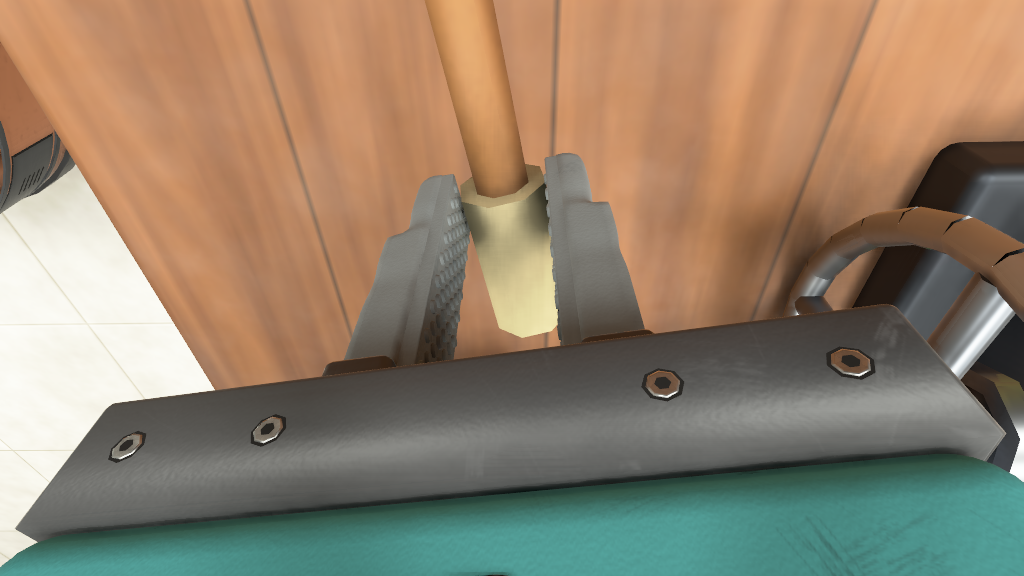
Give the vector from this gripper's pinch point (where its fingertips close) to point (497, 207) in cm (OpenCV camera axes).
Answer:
(-0.2, 0.6, -1.4)

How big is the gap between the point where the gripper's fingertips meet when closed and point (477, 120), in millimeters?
29

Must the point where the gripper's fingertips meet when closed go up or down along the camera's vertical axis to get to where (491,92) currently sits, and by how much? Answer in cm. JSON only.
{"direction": "up", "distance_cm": 1.9}

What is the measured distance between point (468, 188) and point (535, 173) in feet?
0.07

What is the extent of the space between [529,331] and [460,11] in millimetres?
94

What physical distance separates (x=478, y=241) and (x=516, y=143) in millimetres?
31

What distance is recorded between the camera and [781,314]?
321mm

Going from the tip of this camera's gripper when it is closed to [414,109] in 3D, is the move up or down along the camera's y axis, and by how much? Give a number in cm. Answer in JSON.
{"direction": "up", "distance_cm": 5.7}

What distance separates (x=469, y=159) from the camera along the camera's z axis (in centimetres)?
13.6

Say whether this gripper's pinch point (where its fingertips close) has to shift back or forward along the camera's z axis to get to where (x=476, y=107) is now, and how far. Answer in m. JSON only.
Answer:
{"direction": "back", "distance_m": 0.027}

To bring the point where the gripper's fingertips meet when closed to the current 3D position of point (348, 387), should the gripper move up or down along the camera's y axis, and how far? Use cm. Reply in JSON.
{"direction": "down", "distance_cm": 4.1}

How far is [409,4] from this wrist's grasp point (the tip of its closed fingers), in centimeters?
11.6

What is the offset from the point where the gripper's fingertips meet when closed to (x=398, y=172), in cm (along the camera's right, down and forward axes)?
(-5.6, -3.2, 10.9)

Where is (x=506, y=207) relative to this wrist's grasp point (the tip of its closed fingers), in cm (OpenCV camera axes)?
(0.0, 0.6, -1.4)

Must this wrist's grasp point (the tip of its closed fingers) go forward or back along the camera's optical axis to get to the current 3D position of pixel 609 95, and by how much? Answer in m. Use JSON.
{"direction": "forward", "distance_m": 0.084}

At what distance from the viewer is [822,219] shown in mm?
276

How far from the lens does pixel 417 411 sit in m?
0.06

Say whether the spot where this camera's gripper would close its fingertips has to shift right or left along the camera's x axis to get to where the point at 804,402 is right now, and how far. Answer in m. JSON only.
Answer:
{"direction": "right", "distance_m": 0.033}

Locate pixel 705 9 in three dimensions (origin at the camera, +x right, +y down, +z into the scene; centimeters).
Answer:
(8.1, -11.6, 21.1)

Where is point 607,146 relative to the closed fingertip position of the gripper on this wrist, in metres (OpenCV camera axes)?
(0.049, -0.042, 0.100)
